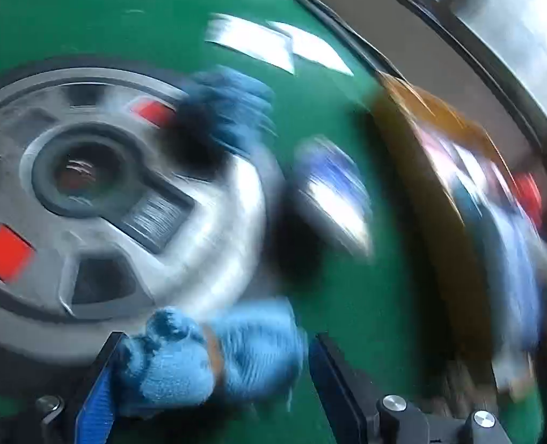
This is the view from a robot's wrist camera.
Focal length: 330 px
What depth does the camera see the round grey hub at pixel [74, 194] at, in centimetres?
~13.4 centimetres
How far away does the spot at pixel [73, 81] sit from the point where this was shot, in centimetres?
~17.0 centimetres
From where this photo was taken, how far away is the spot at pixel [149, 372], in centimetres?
~8.7 centimetres
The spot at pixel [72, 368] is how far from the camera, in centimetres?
~9.8 centimetres
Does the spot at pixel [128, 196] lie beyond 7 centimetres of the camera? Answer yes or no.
Yes
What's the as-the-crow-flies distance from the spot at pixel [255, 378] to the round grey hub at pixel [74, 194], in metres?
~0.114 metres
